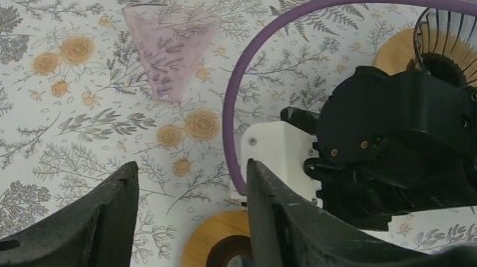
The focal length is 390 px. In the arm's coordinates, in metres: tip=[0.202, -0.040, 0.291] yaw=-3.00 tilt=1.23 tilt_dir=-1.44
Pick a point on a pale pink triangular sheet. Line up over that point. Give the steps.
Pale pink triangular sheet: at (173, 34)
Where the gripper would land: (183, 235)
Error right in the image ≈ -0.014 m
Error up in the image ≈ 0.246 m
Image right, in the arm's axes = (cos(yaw), sin(yaw)) = (cos(-3.00), sin(-3.00)) = (-0.990, -0.141)
Image up, in the arm's axes = (-sin(yaw), cos(yaw)) = (0.141, -0.990)
Move = error right * image right + error up * image up = -0.014 * (-0.990, -0.141) + 0.246 * (0.141, -0.990) = (0.049, -0.242) m
Target = tip + move = (0.202, -0.040) + (0.049, -0.242) = (0.251, -0.282) m
Length of the move = sqrt(0.049^2 + (-0.242)^2) = 0.247 m
Lined up already (within 0.02 m)? 0.247 >= 0.02, so no
